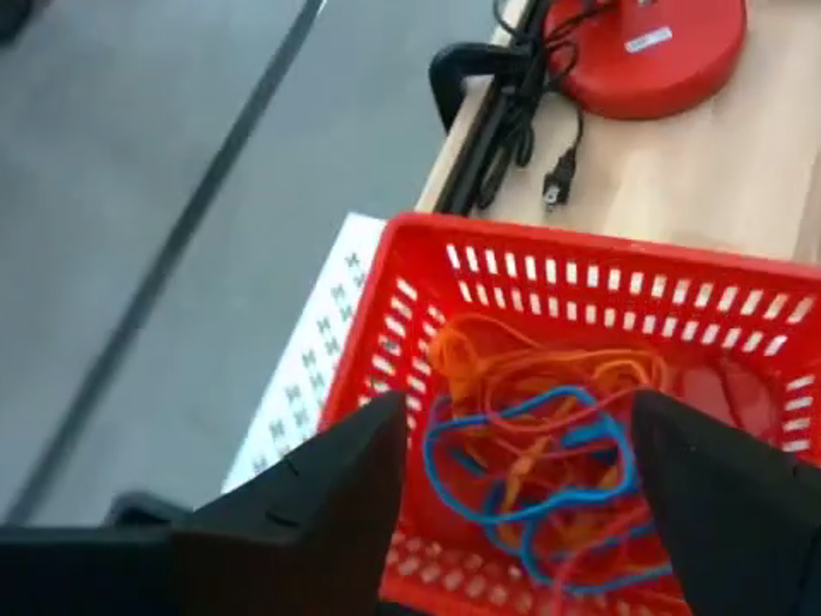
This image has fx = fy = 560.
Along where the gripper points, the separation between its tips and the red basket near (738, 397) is 7.4 centimetres.
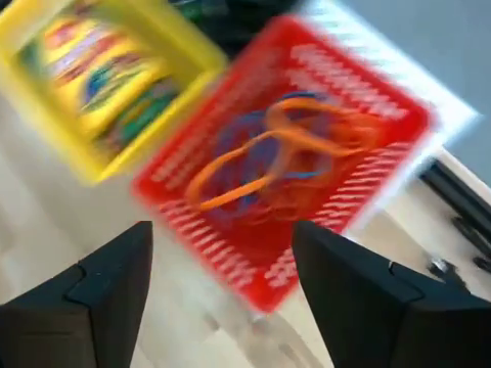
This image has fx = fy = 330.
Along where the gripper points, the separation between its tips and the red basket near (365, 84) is 11.7 centimetres.
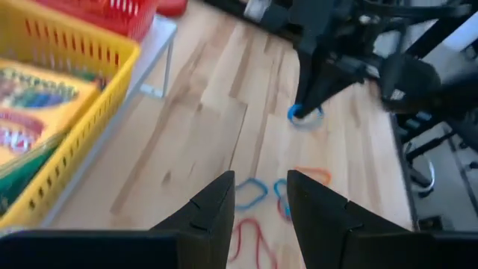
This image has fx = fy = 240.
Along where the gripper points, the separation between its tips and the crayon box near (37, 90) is 7.2 centimetres.
